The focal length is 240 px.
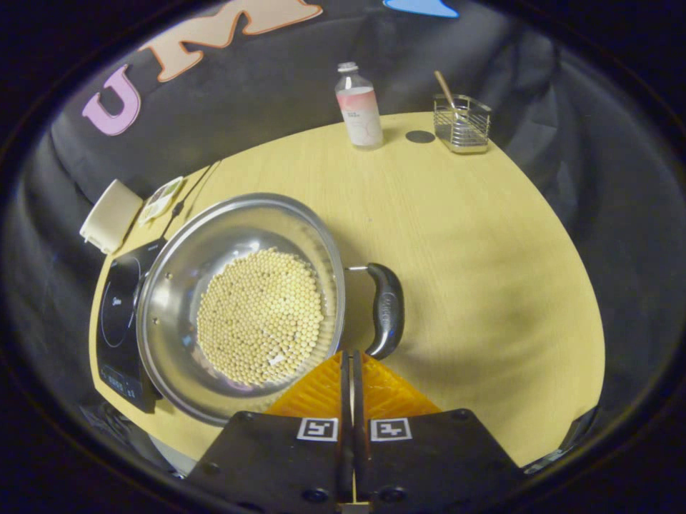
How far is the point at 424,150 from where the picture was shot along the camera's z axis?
34.3 cm

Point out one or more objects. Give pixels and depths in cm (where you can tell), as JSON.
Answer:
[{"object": "cooktop", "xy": [116, 322]}, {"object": "table", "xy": [479, 249], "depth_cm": 22.7}]

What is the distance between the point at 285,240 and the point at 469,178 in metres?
0.280

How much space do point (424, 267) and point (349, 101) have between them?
11.77 inches

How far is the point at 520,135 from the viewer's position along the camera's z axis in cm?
42.2

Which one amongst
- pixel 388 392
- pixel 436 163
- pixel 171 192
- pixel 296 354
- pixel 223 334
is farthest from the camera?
pixel 171 192

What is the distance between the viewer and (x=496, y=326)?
7.03 inches

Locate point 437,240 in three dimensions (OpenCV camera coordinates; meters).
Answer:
(0.108, -0.021, 0.246)

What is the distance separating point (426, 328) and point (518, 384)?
12.4 cm

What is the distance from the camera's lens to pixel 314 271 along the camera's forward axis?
0.834 feet

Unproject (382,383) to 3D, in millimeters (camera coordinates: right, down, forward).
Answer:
(20, 73, 100)

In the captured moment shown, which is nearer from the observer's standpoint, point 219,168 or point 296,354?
point 296,354

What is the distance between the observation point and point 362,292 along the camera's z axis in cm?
23.6

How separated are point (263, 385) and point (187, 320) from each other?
0.512 feet

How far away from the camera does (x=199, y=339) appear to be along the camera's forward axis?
0.245m

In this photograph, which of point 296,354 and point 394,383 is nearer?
point 394,383

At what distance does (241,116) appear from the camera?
16.03 inches

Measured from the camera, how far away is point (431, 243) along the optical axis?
24.6 centimetres
